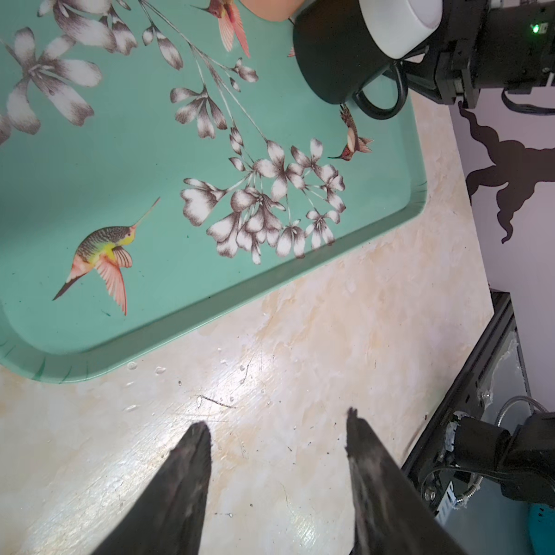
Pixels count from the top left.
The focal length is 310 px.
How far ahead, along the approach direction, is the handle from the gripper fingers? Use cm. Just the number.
32.7
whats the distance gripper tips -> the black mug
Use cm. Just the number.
29.1
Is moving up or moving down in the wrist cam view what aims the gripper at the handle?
up
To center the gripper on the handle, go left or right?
right
